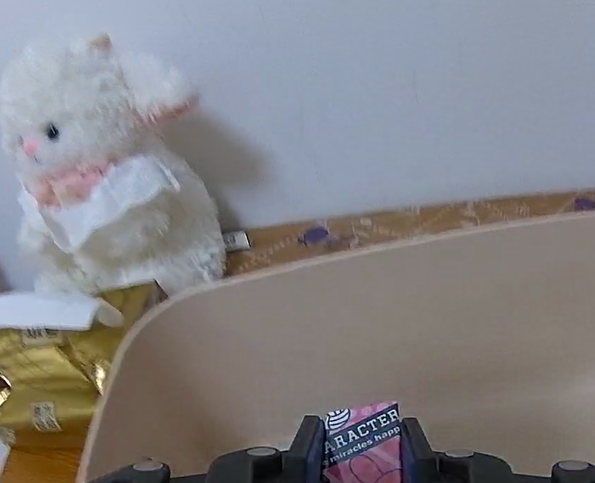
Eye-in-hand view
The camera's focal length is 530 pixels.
[request] Estimate the camera's range to the surface at x=74, y=212. Roughly is fine. Say it as you would aloud.
[reply] thirty-four centimetres
[request] In this picture, how far from the camera is the surface at x=326, y=161? Roughly is fine. Say it as you would aloud.
[reply] forty-six centimetres
[request] what depth is the surface at x=263, y=87 at
Roughly is fine. Say it as you would aloud.
[reply] forty-three centimetres
[request] What's the spatial distance between the surface at x=197, y=376 and the surface at x=145, y=120? Roughly is fine. Say it as you would aloud.
[reply] nineteen centimetres
[request] closer one? the surface at x=572, y=185 / the surface at x=54, y=433
[reply] the surface at x=54, y=433
